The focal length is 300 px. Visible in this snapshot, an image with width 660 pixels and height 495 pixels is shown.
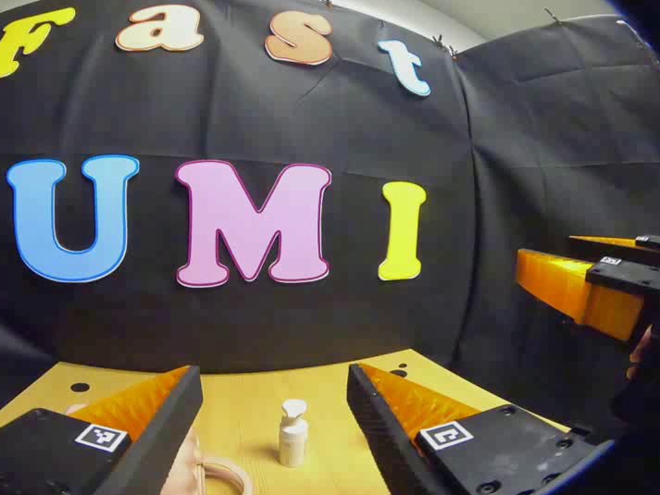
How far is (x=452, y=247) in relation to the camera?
2.996ft

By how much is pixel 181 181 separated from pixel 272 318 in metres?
0.427

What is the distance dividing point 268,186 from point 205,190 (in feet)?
0.480

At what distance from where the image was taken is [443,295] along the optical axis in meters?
0.918

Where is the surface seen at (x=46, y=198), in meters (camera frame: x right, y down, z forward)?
(-0.629, -0.119, 0.438)

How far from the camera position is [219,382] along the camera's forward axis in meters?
0.672

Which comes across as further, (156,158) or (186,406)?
(156,158)

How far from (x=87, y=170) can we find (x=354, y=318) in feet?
2.611

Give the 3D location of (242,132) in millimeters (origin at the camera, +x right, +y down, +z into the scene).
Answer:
(-195, -303, 628)

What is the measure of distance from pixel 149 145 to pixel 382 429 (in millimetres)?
701

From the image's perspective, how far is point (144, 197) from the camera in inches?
22.04

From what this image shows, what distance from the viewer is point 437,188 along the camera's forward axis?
2.861ft

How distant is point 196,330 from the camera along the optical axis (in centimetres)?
64.8

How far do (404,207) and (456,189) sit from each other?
23.6 cm

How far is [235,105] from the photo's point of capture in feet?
2.008

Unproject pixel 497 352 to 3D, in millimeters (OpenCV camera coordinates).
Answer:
(622, 430, 892)

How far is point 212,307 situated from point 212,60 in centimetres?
70.2

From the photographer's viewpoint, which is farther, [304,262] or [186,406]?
[304,262]

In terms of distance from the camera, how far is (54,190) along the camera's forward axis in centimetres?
45.1

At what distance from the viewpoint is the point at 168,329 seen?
0.624 metres

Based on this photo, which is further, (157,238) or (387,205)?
(387,205)
